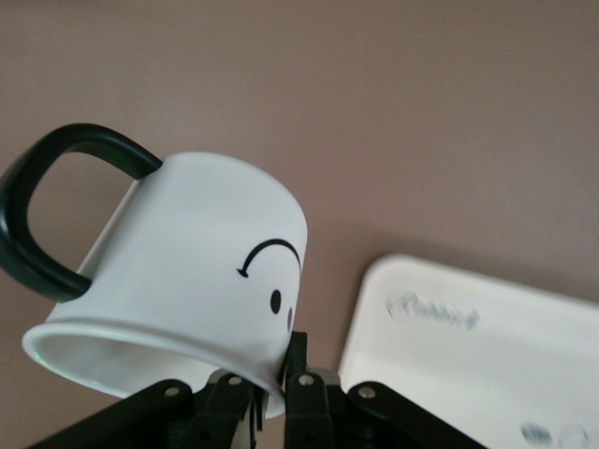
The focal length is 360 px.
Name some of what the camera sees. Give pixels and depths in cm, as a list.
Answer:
- cup [186,281]: 11.4 cm

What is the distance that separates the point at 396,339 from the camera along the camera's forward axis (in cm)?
36.2

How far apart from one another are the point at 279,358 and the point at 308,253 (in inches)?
9.53

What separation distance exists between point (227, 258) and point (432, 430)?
79 mm

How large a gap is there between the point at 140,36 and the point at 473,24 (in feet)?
1.081

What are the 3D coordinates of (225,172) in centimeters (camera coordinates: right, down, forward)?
(-3.0, -2.2, 14.1)

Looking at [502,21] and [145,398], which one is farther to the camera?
[502,21]

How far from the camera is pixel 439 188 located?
0.349m

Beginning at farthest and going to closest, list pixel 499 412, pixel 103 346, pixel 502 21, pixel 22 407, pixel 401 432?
pixel 22 407, pixel 499 412, pixel 502 21, pixel 103 346, pixel 401 432

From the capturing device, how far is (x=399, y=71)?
34.5cm

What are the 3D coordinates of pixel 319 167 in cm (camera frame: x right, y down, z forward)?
(1.7, -6.0, 36.2)

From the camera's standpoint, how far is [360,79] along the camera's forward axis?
0.350m

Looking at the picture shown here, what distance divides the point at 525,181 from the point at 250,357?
1.080ft

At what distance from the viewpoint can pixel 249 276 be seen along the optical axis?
0.412 feet

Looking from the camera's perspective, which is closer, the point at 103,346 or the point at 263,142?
the point at 103,346

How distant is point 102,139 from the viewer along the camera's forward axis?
0.401 feet

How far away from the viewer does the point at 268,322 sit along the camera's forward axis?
127 mm

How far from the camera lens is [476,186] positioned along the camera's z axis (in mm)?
345
